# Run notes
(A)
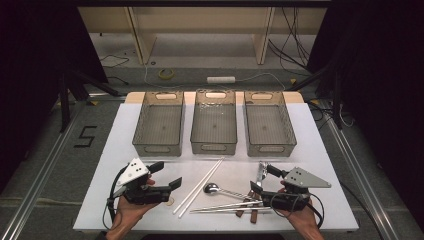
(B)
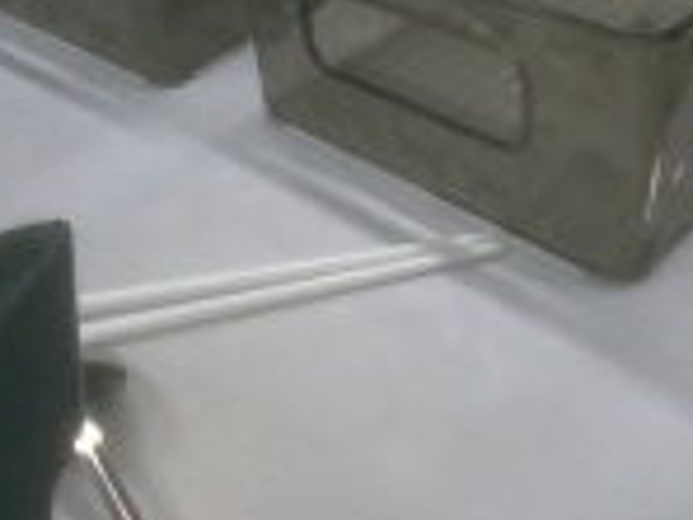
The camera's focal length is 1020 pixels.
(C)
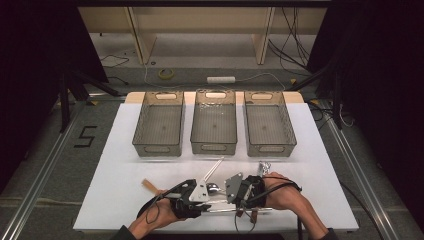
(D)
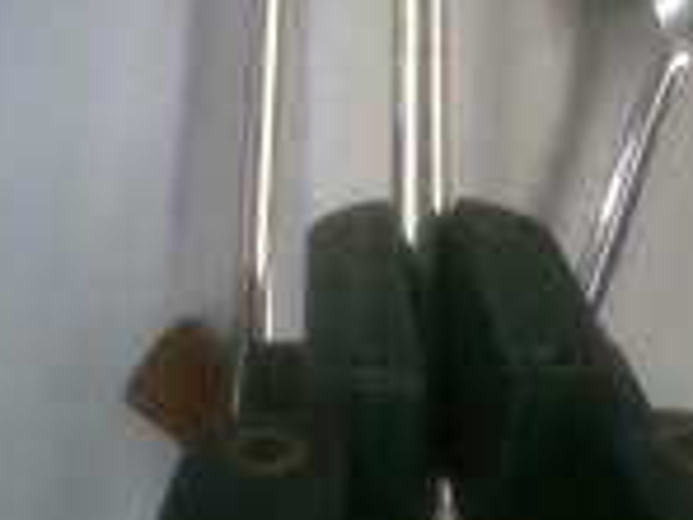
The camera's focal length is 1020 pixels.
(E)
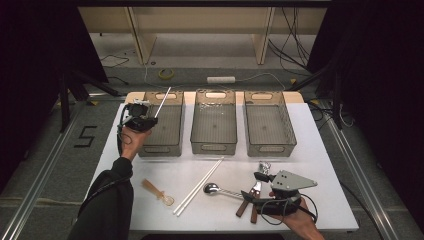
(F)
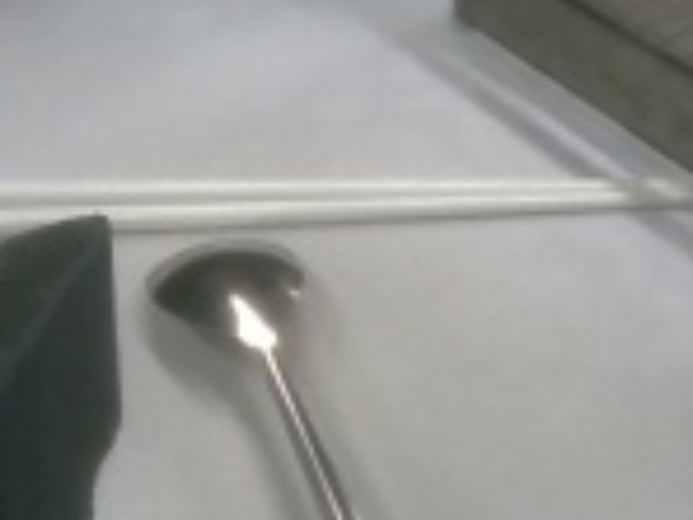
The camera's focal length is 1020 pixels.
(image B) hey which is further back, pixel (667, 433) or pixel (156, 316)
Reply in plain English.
Comparing pixel (156, 316) and pixel (667, 433), the more distant object is pixel (156, 316).
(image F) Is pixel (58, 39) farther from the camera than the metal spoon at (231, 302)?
Yes.
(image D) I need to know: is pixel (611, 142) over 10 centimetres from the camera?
Yes.
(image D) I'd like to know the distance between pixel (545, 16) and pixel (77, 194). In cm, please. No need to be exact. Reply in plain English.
As the crow flies, pixel (545, 16) to pixel (77, 194) is 8 centimetres.
